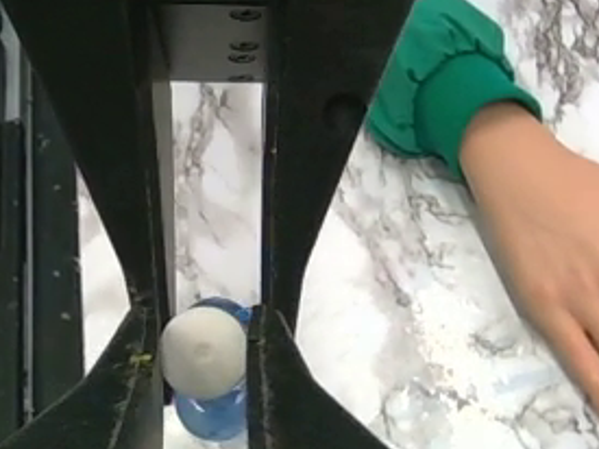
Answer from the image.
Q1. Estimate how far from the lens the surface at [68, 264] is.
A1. Roughly 49.8 centimeters

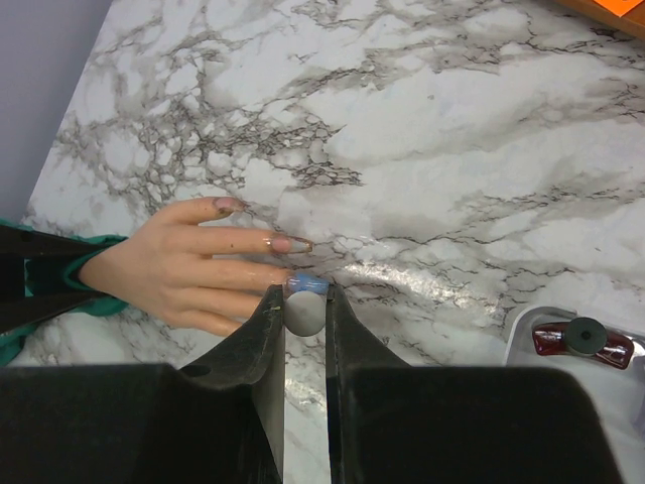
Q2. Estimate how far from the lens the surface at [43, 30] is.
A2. Roughly 59.0 centimeters

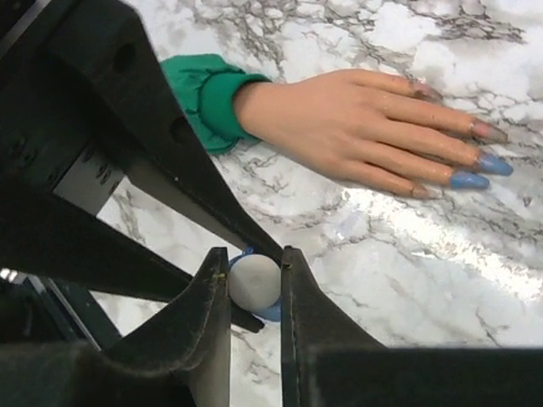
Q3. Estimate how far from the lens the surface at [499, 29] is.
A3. Roughly 35.0 centimeters

